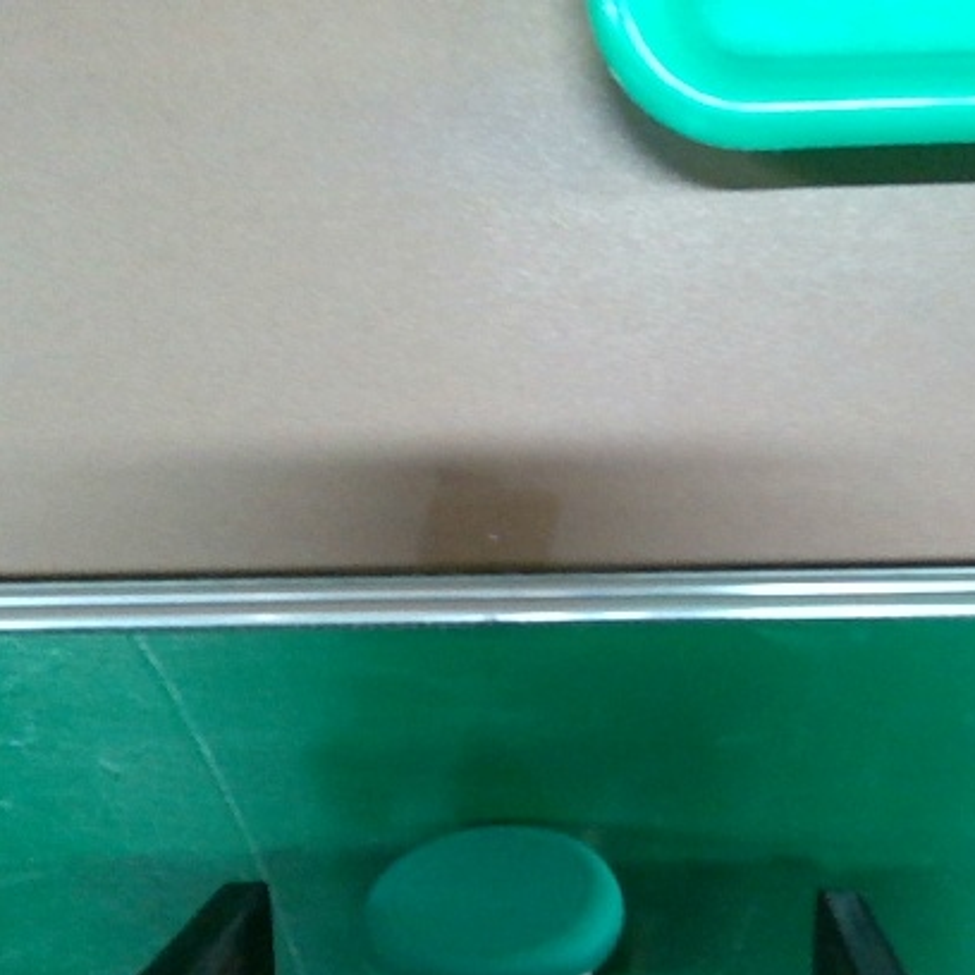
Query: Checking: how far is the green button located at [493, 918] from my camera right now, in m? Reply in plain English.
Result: Seen from the camera, the green button located at [493, 918] lies at a depth of 0.137 m.
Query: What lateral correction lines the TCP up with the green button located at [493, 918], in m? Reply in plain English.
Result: For the fingers to line up with the green button located at [493, 918], the hand should shift 0.007 m to the left.
